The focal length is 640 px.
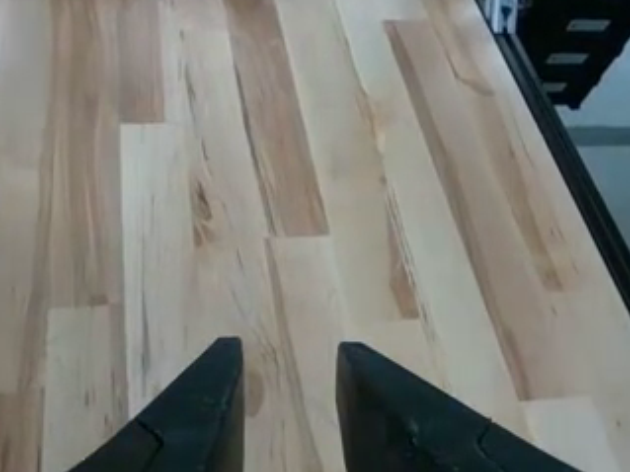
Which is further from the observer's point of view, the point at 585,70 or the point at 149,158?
the point at 585,70

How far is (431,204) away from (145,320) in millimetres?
211

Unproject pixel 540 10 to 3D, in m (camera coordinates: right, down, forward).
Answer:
(0.228, -0.230, 0.702)

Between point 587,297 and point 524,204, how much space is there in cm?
7.7

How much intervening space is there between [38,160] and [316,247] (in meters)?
0.192

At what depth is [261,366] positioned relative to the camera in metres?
0.358

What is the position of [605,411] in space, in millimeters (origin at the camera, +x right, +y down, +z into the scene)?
(166, 102, 387)

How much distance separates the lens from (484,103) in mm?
524

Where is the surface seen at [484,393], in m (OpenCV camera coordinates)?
(0.096, 0.091, 0.377)

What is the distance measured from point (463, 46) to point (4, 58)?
1.204ft

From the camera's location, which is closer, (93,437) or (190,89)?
(93,437)

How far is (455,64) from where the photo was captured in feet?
1.787

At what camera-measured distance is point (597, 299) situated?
43.4cm

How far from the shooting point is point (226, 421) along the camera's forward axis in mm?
74

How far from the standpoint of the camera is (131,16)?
0.505m

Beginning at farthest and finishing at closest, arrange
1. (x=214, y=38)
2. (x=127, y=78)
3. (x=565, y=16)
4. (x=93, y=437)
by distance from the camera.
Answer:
1. (x=565, y=16)
2. (x=214, y=38)
3. (x=127, y=78)
4. (x=93, y=437)

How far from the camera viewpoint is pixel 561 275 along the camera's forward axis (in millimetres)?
439

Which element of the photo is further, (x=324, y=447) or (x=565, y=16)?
(x=565, y=16)

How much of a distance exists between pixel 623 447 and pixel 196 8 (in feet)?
1.421

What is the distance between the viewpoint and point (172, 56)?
489 millimetres

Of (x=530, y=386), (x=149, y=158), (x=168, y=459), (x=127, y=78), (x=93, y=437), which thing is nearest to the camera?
(x=168, y=459)

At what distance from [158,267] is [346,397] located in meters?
0.301

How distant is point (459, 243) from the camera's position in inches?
17.23
